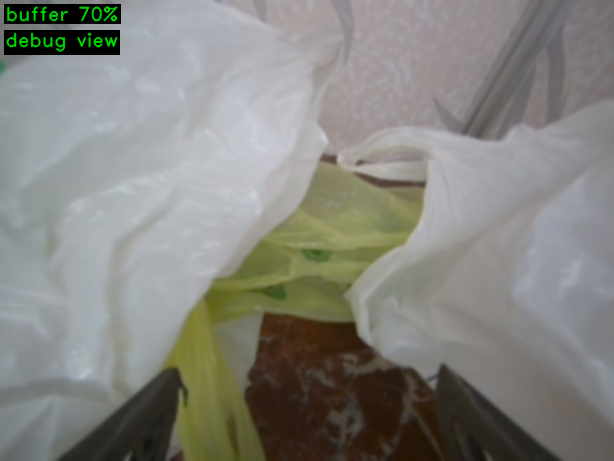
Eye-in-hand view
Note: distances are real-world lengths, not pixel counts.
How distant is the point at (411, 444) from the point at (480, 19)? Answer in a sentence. The point at (480, 19) and the point at (411, 444) sit about 49.6 centimeters from each other.
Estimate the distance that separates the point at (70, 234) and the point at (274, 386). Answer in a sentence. From the point at (70, 234) to the point at (274, 386) it is 14.7 centimeters.
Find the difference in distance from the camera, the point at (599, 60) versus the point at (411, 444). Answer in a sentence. With the point at (411, 444) set to zero depth, the point at (599, 60) sits at 13.5 centimeters.
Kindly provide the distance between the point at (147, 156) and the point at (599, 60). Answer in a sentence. The distance from the point at (147, 156) to the point at (599, 60) is 48.4 centimeters.
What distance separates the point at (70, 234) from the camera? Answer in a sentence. The camera is separated from the point at (70, 234) by 9.6 centimeters.
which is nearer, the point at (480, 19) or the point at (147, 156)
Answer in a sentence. Between the point at (480, 19) and the point at (147, 156), the lens is nearest to the point at (147, 156).
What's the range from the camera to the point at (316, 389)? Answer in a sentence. As far as I can tell, the point at (316, 389) is 18.5 centimeters from the camera.
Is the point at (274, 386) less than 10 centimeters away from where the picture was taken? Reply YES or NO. NO.
